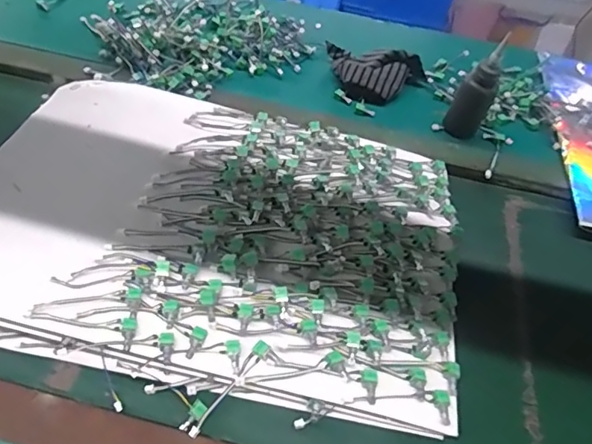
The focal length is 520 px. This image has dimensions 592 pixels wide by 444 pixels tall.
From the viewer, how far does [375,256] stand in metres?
0.525

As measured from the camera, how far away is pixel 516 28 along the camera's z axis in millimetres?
2032

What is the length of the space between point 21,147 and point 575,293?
62.5cm

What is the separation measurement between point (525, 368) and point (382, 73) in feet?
1.453

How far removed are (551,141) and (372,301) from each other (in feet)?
1.389

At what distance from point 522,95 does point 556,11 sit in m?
1.442

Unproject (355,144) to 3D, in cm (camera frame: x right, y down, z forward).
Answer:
(7.3, -9.7, 64.7)

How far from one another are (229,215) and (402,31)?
60.4cm

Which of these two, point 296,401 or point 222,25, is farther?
point 222,25

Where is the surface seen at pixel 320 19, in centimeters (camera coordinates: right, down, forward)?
(4.5, -38.3, 97.7)

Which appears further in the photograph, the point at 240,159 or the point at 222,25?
the point at 222,25

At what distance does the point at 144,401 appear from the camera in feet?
1.463

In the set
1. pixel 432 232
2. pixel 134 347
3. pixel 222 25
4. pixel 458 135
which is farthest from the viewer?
pixel 222 25

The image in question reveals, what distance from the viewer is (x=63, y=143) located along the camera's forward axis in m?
0.548

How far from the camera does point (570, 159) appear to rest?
714 millimetres

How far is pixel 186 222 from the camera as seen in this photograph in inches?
20.24

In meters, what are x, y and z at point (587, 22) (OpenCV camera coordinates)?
(1.086, -0.747, 1.980)

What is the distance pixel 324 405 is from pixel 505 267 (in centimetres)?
28.4

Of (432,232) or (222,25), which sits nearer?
(432,232)

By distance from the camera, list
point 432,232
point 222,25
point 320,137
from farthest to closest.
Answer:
point 222,25, point 320,137, point 432,232

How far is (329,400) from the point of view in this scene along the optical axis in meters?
0.438

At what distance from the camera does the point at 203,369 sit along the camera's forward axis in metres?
0.436

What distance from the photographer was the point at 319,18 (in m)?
0.976
